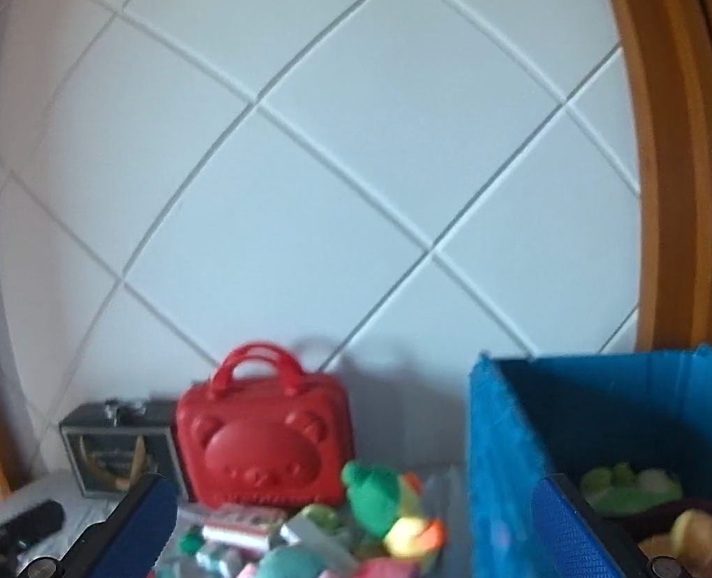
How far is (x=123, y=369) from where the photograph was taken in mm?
763

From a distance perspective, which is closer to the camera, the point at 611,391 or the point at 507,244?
the point at 611,391

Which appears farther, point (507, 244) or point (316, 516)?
point (507, 244)

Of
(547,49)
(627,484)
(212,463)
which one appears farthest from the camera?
(547,49)

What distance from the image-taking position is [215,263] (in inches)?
29.29

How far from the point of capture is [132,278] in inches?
29.18

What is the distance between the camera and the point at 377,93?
71.1 centimetres

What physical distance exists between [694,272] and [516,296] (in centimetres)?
38.4

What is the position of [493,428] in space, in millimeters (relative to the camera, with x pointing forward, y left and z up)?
(386, -134, -132)

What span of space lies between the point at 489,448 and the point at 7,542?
1.318ft

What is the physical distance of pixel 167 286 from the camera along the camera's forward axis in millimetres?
746

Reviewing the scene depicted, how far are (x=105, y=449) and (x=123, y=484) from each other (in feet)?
0.250

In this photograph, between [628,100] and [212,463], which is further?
[628,100]

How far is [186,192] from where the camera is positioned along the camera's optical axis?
72.6 centimetres

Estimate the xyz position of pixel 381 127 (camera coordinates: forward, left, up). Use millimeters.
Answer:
(720, -44, 285)

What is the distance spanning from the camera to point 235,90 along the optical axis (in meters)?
0.703

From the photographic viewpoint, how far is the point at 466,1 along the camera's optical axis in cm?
68.4

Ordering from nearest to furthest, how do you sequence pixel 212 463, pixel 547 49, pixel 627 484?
pixel 627 484 → pixel 212 463 → pixel 547 49

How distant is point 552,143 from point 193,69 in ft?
2.230

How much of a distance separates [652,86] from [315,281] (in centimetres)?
74.5

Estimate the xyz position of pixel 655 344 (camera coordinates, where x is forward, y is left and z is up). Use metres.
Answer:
(0.671, -0.570, -0.084)

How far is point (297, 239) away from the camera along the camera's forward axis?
74.4 cm

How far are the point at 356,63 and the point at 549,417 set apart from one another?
0.669 m
